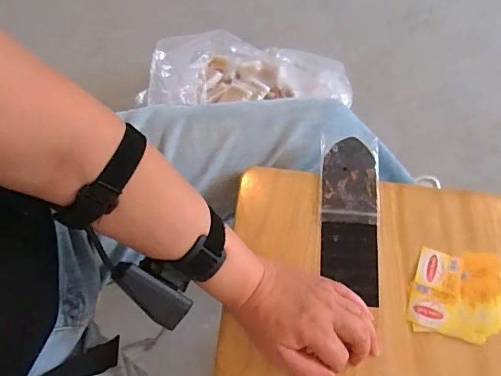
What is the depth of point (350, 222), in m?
0.458
